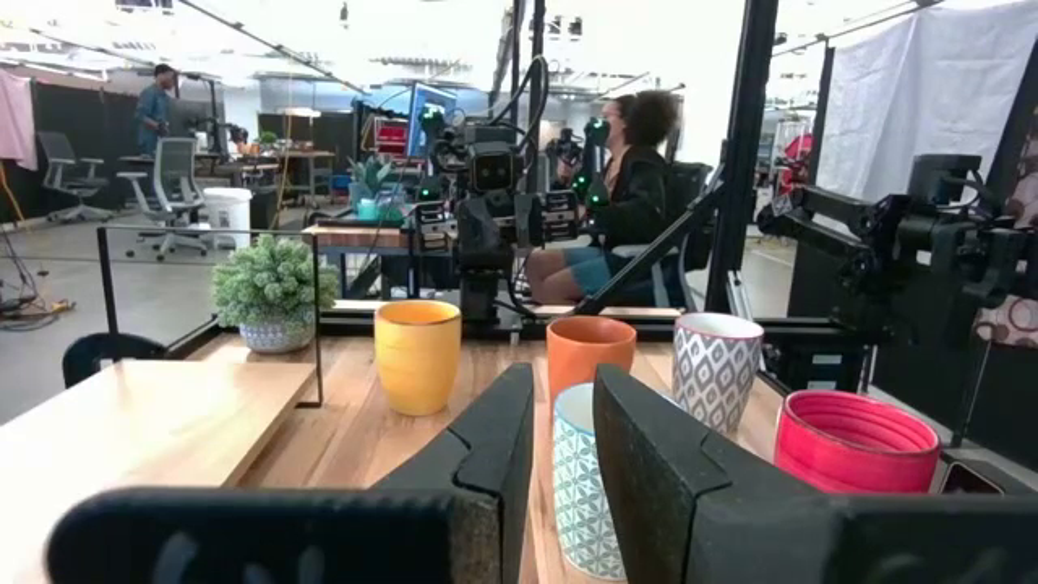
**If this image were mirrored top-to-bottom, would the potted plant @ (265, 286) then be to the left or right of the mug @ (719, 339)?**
left

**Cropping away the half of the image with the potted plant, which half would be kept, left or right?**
right

